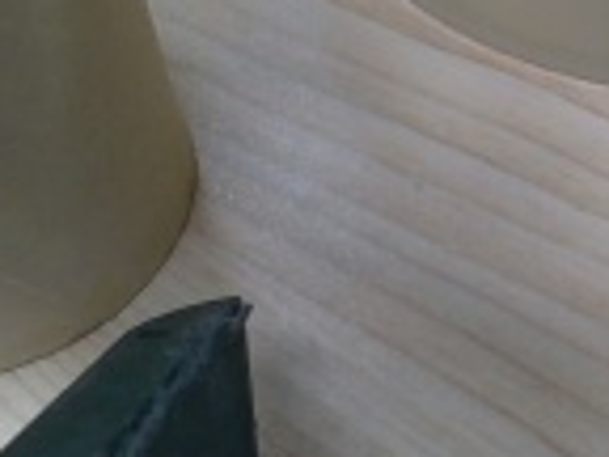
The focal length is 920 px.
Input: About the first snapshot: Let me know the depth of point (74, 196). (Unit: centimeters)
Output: 10.4 cm
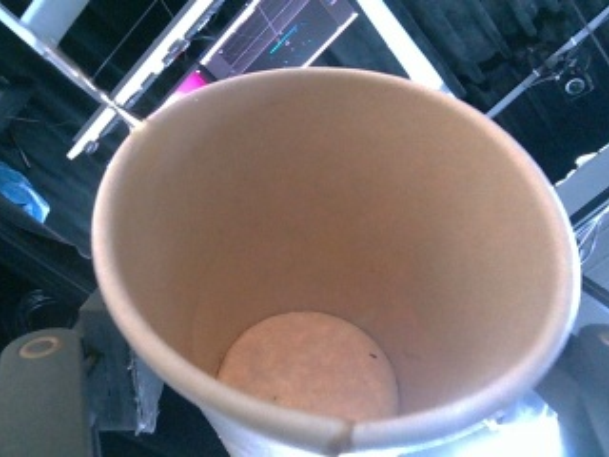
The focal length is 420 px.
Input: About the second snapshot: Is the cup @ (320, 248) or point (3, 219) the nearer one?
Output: the cup @ (320, 248)
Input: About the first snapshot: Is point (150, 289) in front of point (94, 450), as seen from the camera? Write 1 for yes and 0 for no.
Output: 0
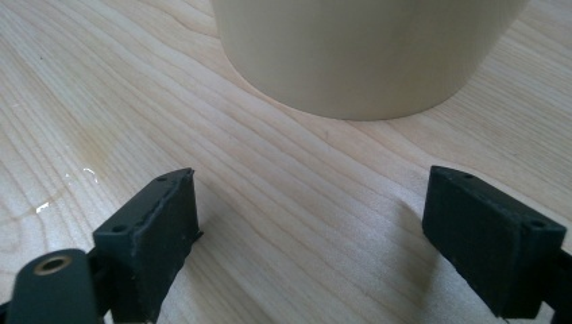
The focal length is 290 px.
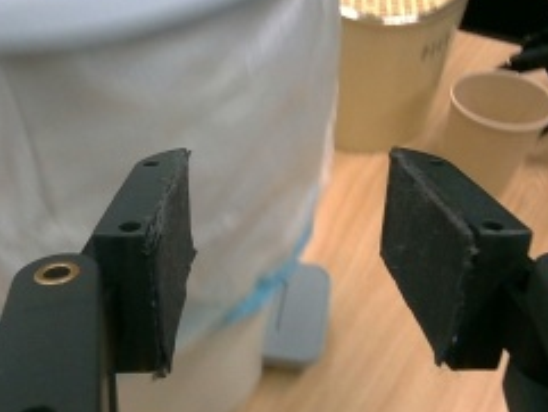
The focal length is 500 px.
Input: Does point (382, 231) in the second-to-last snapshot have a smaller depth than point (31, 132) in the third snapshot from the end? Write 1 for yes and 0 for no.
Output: 1
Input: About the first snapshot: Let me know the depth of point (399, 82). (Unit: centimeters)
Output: 13.4 cm
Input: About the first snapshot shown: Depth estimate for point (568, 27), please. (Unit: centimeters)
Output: 12.3 cm
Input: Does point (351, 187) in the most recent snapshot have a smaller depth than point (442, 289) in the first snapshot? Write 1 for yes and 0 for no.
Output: 0
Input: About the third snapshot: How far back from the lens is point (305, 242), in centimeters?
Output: 9.9 cm
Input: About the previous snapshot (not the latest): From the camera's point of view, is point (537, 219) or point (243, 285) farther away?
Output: point (243, 285)
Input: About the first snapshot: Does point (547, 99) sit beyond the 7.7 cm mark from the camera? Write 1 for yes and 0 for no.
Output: 1
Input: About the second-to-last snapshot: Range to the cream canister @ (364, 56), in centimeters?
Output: 9.5 cm
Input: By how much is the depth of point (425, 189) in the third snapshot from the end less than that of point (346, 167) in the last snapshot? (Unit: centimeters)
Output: 34.0 cm
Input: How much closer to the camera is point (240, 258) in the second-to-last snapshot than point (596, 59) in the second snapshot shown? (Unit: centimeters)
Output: 197.0 cm
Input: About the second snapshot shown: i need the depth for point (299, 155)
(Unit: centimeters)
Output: 10.2 cm
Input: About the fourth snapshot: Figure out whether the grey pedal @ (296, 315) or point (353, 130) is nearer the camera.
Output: the grey pedal @ (296, 315)
